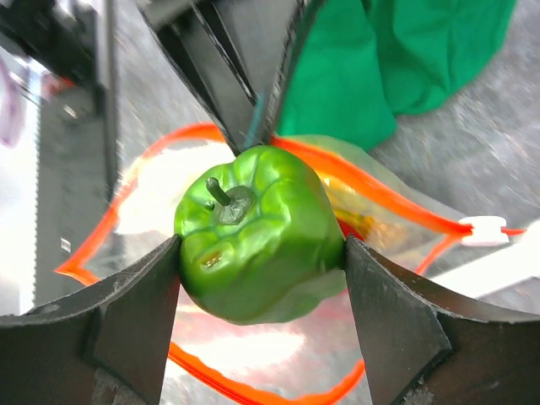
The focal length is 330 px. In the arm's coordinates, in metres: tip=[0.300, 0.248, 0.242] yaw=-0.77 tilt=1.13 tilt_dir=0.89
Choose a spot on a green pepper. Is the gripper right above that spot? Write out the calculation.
Green pepper: pixel (257, 228)
Going straight down, the gripper lands at: (264, 249)
Gap right in the image ≈ 0.002 m
Gap up in the image ≈ 0.006 m
Image right, in the arm's axes = (cos(yaw), sin(yaw)) = (cos(-0.77), sin(-0.77)) = (0.718, -0.696)
Image up, in the arm's axes = (-sin(yaw), cos(yaw)) = (0.696, 0.718)
Move = gap right × image right + gap up × image up = 0.002 × (0.718, -0.696) + 0.006 × (0.696, 0.718) = (0.006, 0.003) m
Target = tip + move = (0.300, 0.248) + (0.006, 0.003) = (0.306, 0.251) m
Length of the move = √(0.006² + 0.003²) = 0.007 m
Lined up (within 0.02 m)? 0.007 < 0.02, so yes
